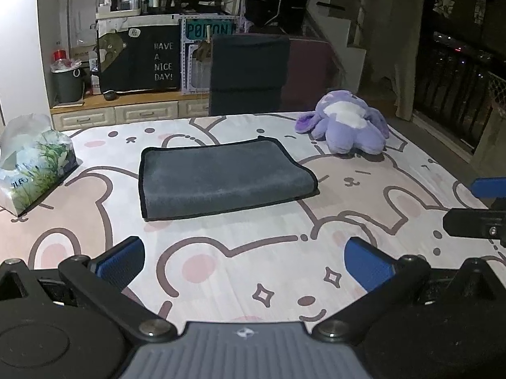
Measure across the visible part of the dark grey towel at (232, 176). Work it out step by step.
Actual span ≈ 30.3 cm
Edge pixels: (138, 186), (309, 169)
Apparent span = √((309 − 138)² + (186 − 169)²) = 172 px
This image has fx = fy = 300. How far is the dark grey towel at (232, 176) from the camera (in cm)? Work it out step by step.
Depth = focal length × actual span ÷ apparent span = 300 × 30.3 ÷ 172 = 52.8 cm
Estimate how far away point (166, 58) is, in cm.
205.6
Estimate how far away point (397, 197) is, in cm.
54.3
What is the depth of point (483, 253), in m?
0.41
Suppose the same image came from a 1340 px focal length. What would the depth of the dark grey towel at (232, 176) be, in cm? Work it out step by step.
Depth = focal length × actual span ÷ apparent span = 1340 × 30.3 ÷ 172 = 236.1 cm
